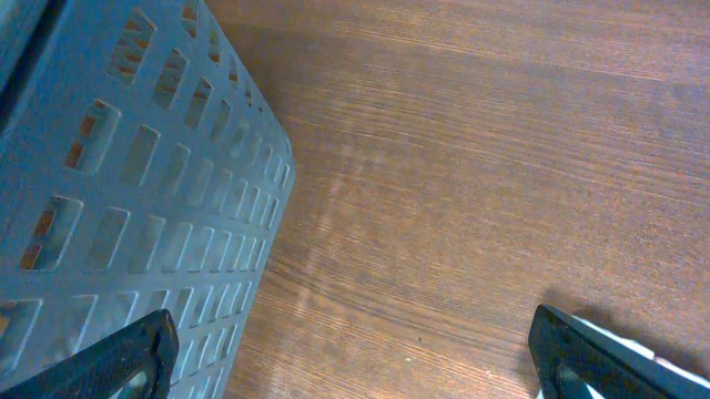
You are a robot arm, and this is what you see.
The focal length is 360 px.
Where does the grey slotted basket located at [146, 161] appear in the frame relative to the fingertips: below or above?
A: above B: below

A

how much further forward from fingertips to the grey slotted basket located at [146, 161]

3 inches

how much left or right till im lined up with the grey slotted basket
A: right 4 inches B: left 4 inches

B

